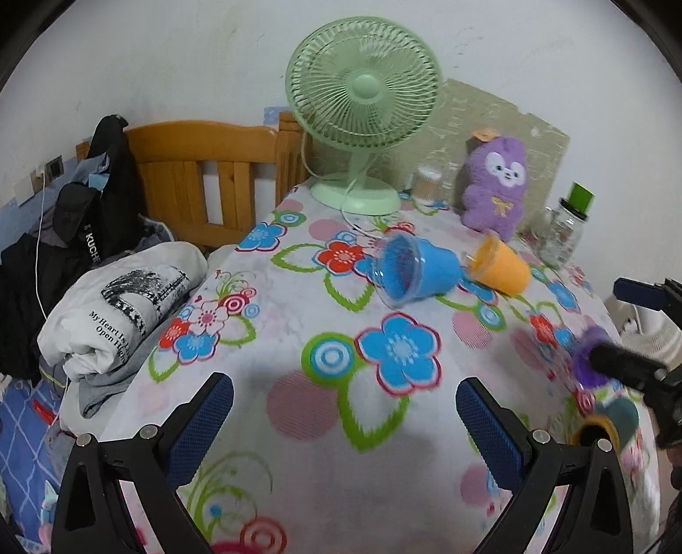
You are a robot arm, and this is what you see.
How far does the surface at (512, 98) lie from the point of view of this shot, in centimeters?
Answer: 38.3 cm.
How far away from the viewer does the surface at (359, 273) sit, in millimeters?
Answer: 320 mm.
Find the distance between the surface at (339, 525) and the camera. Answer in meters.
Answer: 0.117 m.
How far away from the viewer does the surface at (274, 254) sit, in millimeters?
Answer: 328 mm.
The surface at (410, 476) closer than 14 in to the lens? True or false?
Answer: True.
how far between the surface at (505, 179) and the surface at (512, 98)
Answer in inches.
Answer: 7.8 in.
